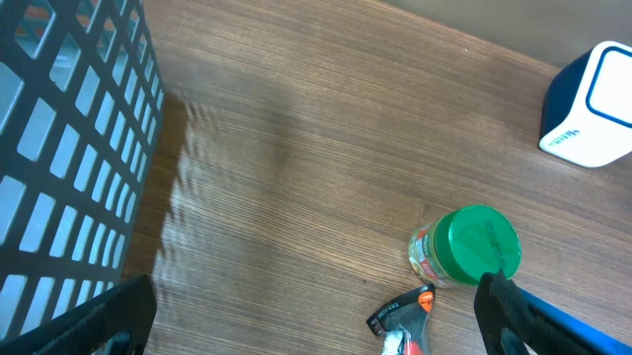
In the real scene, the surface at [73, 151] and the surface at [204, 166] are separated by one hundred seventy-two millimetres, point to point.
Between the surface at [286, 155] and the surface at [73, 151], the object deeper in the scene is the surface at [286, 155].
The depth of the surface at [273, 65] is three hundred ninety-nine millimetres.
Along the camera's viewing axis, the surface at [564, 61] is four hundred sixty-nine millimetres out.
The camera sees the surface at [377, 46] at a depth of four hundred thirty-five millimetres.
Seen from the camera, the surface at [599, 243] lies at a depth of three hundred seventy-nine millimetres.
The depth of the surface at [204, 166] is three hundred forty-one millimetres.
